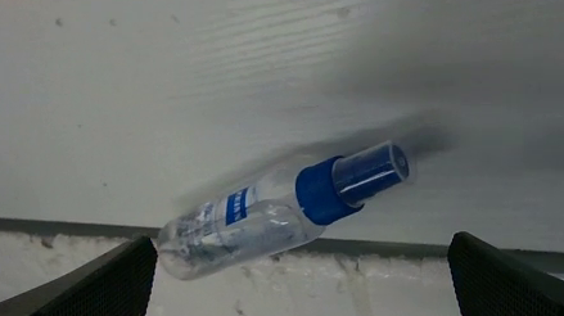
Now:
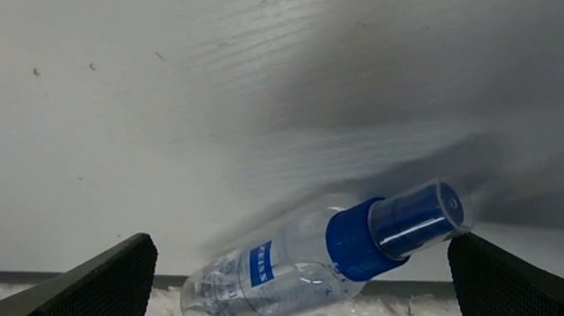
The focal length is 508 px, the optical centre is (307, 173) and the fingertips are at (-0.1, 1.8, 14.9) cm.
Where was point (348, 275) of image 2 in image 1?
[312, 218]
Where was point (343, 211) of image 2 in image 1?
[311, 166]
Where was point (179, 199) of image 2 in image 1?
[169, 152]
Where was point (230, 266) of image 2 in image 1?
[208, 209]
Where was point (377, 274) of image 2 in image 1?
[336, 219]
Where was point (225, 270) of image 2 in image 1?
[203, 213]
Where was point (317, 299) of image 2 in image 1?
[280, 244]
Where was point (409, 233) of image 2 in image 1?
[365, 183]
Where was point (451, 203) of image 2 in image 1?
[400, 161]
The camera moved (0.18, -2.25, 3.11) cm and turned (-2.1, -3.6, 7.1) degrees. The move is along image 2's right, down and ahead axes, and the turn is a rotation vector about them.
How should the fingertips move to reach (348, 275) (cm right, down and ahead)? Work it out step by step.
Match in image 1: (312, 218)
Lens distortion: small
With the camera's turn undone = (312, 218) rotated by (2.1, 3.6, -7.1) degrees = (348, 196)
Shift in y = 196 - 275 = -79 px
Pixels from centre = 196 - 173 = 23 px
Depth = (focal length · move down - pixels from centre · move ahead) / shift = (508 · (-2.25) - 23 · 3.11) / (-79) = (-1143 - 71.53) / (-79) = -1214.53 / (-79) = 15.4 cm
Right of the camera = (x - centre x) · depth / focal length = (348 - 307) · 15.4 / 508 = 1.2 cm
Down from the camera = (y - centre y) · depth / focal length = (275 - 173) · 15.4 / 508 = 3.1 cm
Offset = (right, down, depth) - fingertips = (1.2, 3.1, 15.4) - (-0.1, 1.8, 14.9) = (1.3, 1.3, 0.5) cm
Between the fingers? maybe
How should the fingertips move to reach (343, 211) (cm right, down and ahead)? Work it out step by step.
Match in image 1: (311, 166)
Lens distortion: small
With the camera's turn undone = (311, 166) rotated by (2.1, 3.6, -7.1) degrees = (341, 145)
Shift in y = 145 - 211 = -66 px
Pixels from centre = 145 - 173 = -28 px
Depth = (focal length · move down - pixels from centre · move ahead) / shift = (508 · (-2.25) - (-28) · 3.11) / (-66) = (-1143 - (-87.08)) / (-66) = -1055.92 / (-66) = 16.0 cm
Right of the camera = (x - centre x) · depth / focal length = (343 - 307) · 16.0 / 508 = 1.1 cm
Down from the camera = (y - centre y) · depth / focal length = (211 - 173) · 16.0 / 508 = 1.2 cm
Offset = (right, down, depth) - fingertips = (1.1, 1.2, 16.0) - (-0.1, 1.8, 14.9) = (1.2, -0.6, 1.1) cm
Between the fingers? maybe
